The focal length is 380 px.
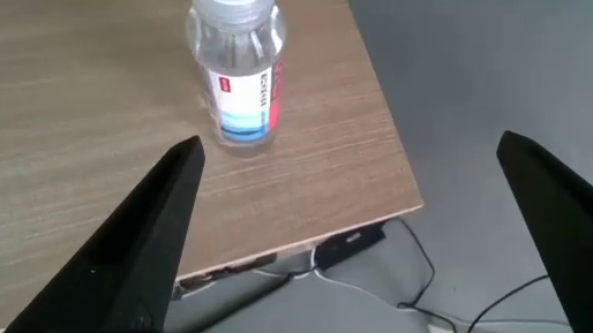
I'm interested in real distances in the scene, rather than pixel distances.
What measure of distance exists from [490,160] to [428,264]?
0.404 m

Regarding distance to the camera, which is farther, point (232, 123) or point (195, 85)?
point (195, 85)

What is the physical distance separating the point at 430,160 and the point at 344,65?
2.821 feet

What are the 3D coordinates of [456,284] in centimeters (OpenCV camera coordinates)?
(47.6, 35.0, 108.6)

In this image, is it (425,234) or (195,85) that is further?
(425,234)

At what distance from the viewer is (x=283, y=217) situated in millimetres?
340

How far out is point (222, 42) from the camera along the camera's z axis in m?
0.198

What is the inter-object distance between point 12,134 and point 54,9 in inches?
5.00

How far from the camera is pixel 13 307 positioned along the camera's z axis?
0.974 ft

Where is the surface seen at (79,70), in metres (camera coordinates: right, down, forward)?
(-0.198, -0.088, 0.355)

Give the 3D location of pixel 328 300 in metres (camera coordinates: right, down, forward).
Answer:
(0.088, 0.362, 1.013)

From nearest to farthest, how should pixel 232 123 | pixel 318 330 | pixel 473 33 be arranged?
pixel 232 123 < pixel 318 330 < pixel 473 33

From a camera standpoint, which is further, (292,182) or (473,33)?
(473,33)

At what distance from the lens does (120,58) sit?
363mm

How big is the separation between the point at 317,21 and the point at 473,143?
3.176 feet

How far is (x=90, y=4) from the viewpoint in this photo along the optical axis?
14.72 inches

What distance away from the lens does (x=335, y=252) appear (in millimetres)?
1036

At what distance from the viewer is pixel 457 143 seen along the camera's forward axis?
1.185m

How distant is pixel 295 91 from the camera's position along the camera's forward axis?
37.6 centimetres

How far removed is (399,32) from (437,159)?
0.479 m

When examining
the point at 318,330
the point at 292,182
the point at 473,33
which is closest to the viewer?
the point at 292,182

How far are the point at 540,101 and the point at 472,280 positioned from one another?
2.274 ft

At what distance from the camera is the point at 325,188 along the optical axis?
0.352 metres
